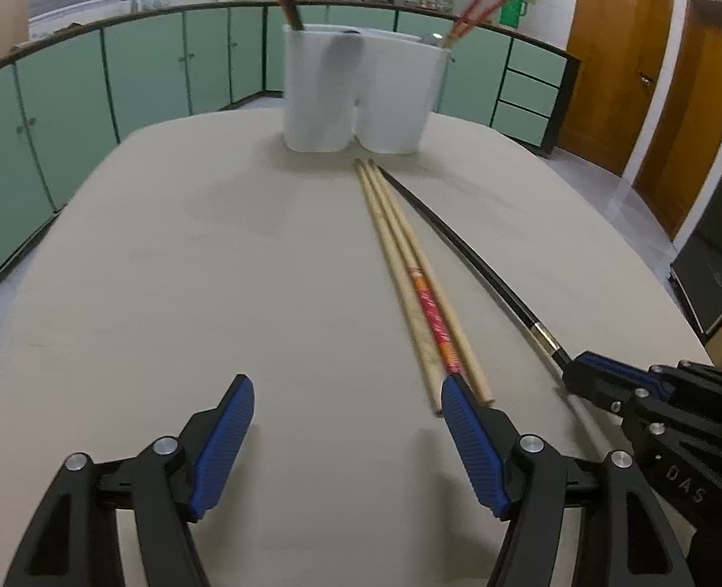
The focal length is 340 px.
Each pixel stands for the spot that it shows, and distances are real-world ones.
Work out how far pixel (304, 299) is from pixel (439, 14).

About 2.204 m, straight-line.

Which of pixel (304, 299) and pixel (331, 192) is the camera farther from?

Probably pixel (331, 192).

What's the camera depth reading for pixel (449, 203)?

I'd estimate 0.264 m.

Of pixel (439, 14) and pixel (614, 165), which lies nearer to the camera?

pixel (439, 14)

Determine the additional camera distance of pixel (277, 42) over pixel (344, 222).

Pixel (277, 42) is 1.611 m farther back.

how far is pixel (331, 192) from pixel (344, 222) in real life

Best guess: 0.041 m.

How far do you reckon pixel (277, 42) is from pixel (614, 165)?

It's about 2.918 m.

